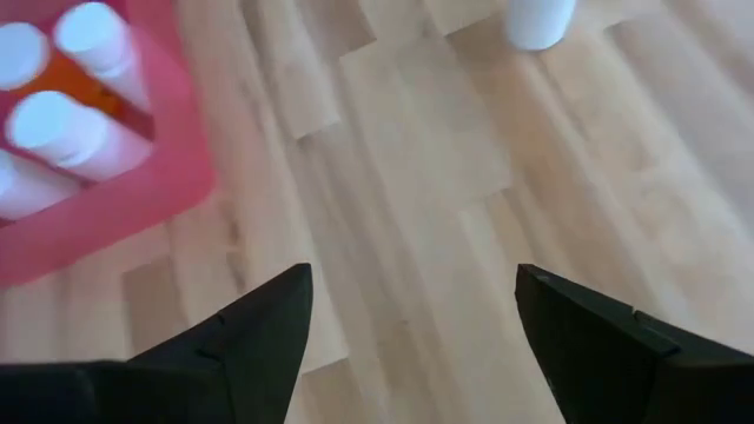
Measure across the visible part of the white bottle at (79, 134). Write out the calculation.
Actual span ≈ 3.8 cm
Endpoints: (64, 167), (91, 109)
Span in pixels = √((91 − 64)² + (167 − 109)²) = 64 px
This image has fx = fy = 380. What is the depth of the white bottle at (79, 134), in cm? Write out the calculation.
Depth = focal length × actual span ÷ span in pixels = 380 × 3.8 ÷ 64 = 22.6 cm
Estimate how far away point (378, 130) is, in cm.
25.1
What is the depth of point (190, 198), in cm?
24.9
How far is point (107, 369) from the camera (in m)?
0.036
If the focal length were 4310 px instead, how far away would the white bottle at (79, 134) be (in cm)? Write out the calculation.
Depth = focal length × actual span ÷ span in pixels = 4310 × 3.8 ÷ 64 = 255.9 cm
